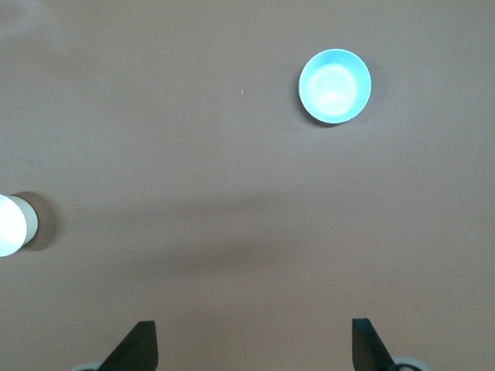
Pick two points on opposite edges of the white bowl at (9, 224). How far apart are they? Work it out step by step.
Physical size ≈ 9.6 cm
Edge pixels: (19, 197), (19, 249)
Apparent size = 249 − 197 = 52 px
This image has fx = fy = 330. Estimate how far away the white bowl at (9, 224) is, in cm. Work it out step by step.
Distance from the camera = focal length × physical size ÷ apparent size = 330 × 9.6 ÷ 52 = 60.9 cm
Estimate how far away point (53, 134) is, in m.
0.62
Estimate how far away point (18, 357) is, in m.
0.69
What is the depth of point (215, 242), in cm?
63.9
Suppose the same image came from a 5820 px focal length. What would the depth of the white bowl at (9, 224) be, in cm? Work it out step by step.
Distance from the camera = focal length × physical size ÷ apparent size = 5820 × 9.6 ÷ 52 = 1074.5 cm
